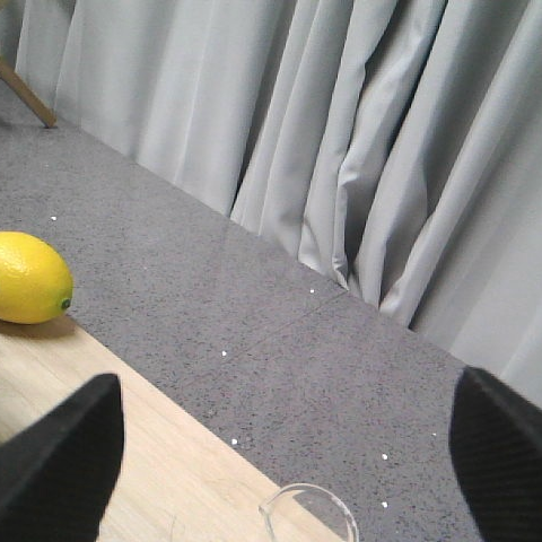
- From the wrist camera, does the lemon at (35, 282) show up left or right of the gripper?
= left
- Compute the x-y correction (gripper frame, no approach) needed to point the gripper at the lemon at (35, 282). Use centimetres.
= left by 18.4, then down by 8.5
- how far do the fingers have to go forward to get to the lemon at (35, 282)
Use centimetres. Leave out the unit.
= 27.2
